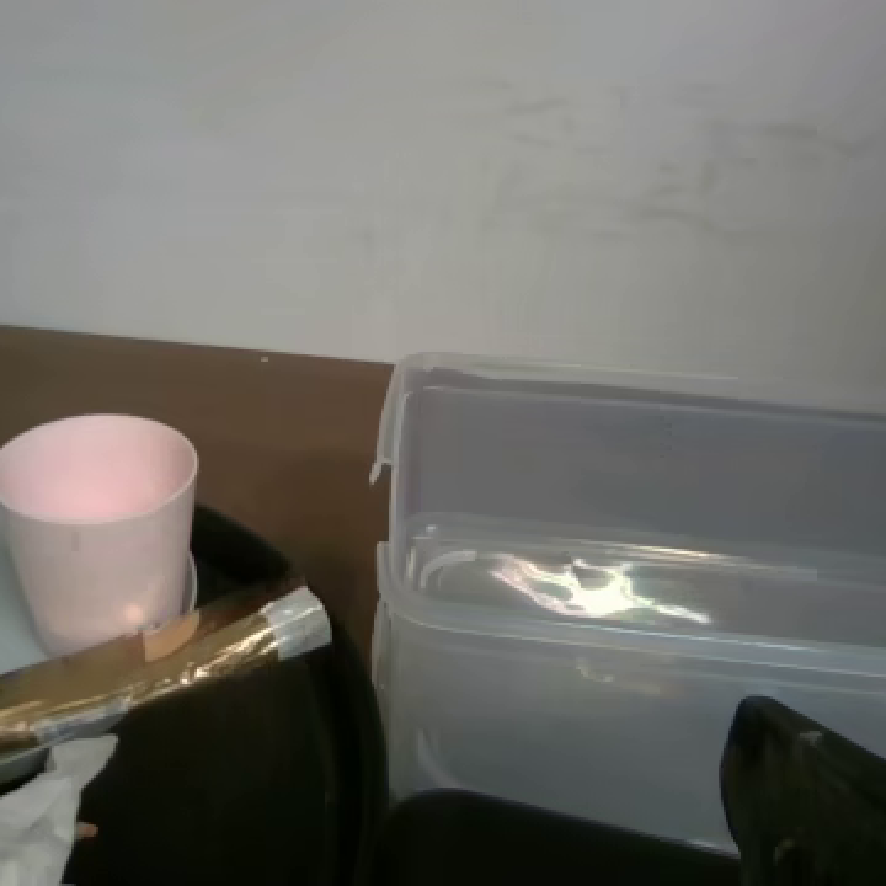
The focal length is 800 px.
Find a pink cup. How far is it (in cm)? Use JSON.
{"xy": [94, 476], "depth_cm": 33.3}
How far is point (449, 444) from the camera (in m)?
0.39
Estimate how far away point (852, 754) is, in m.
0.08
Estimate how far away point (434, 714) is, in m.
0.25
